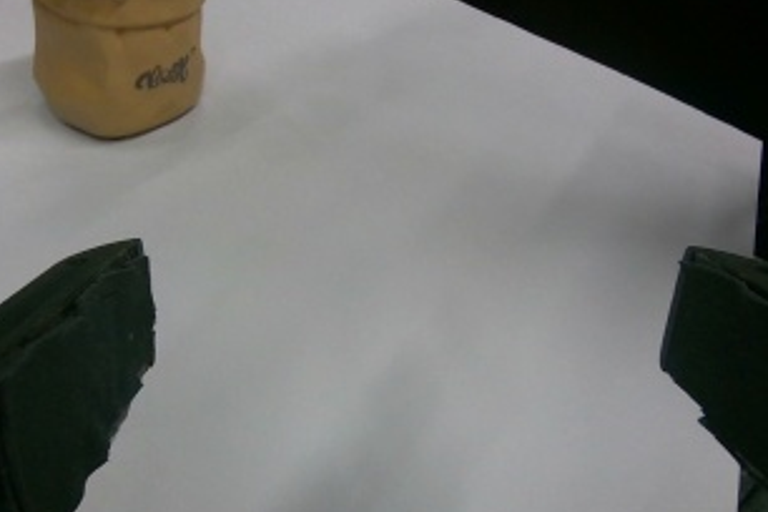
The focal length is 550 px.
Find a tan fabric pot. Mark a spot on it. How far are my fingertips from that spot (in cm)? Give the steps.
Where the fingertips would meet: pixel (402, 282), depth ≈ 11.4 cm
Tan fabric pot: pixel (119, 48), depth ≈ 24.7 cm
Ahead = object depth - fingertip depth = 24.7 - 11.4 = 13.3 cm
Right of the fingertips ≈ -11.8 cm
Down from the fingertips ≈ -9.8 cm
Distance = √(ahead² + right² + down²) = √(13.3² + (-11.8)² + (-9.8)²) = 20.3 cm
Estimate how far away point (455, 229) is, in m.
0.289
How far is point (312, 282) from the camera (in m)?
0.243
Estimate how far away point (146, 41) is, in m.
0.253
